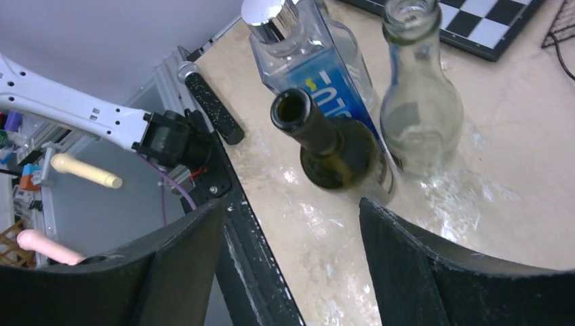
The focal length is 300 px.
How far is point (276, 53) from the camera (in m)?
0.212
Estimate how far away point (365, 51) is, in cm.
49.8
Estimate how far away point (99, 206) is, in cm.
68.0
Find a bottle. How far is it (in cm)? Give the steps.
Location: (342, 159)
Edges: (313, 182), (351, 117)
Apparent size = √((351 − 313)² + (182 − 117)²) = 75 px
True size ≈ 6.8 cm
Depth = focal length × true size / apparent size = 300 × 6.8 / 75 = 27.2 cm
